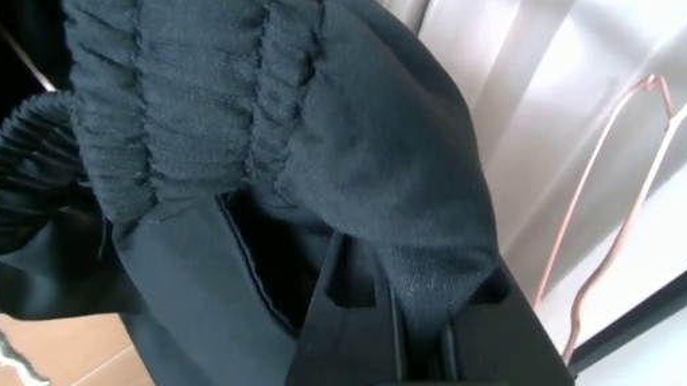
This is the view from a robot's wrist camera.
> i need the depth for the spot at 678,85
[inches] Just the number.
18.8
> i need the depth for the spot at 563,93
[inches] Just the number.
23.2
> i need the depth for the spot at 615,174
[inches] Just the number.
23.1
> i need the depth for the spot at 667,174
[inches] Just the number.
20.4
> i need the depth for the spot at 530,284
[inches] Just the number.
31.7
> i need the depth for the spot at 98,366
[inches] Just the number.
45.8
> how far away is the spot at 98,366 from the spot at 57,367
[inches] Just the number.
3.9
